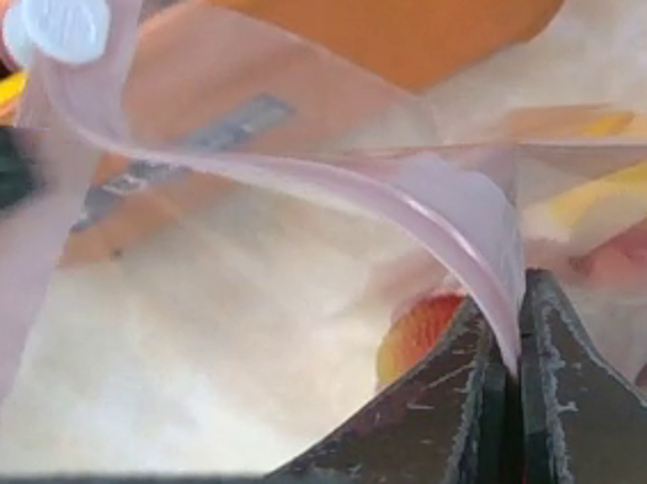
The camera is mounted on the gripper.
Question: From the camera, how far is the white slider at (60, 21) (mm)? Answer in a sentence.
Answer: I'd say 177 mm.

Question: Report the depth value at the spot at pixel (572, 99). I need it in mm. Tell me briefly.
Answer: Around 451 mm.

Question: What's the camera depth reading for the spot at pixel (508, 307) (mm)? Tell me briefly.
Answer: 124 mm from the camera.

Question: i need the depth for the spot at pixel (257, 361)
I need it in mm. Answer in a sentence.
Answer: It's 498 mm away.

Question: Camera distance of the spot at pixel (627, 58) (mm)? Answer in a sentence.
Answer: The depth is 440 mm.

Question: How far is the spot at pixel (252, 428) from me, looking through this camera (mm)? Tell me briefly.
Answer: Estimated at 491 mm.

